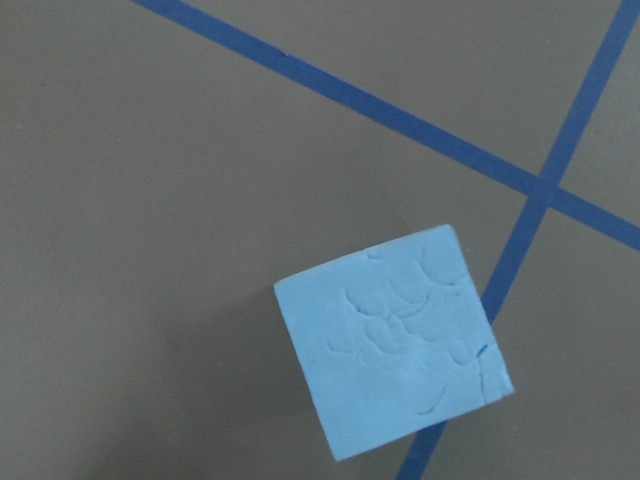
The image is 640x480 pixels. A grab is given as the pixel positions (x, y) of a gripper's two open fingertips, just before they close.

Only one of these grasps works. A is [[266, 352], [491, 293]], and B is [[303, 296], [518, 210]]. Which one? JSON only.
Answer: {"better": "A", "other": "finger_hits_object"}

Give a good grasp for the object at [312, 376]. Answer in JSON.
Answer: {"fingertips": [[276, 363], [482, 288]]}

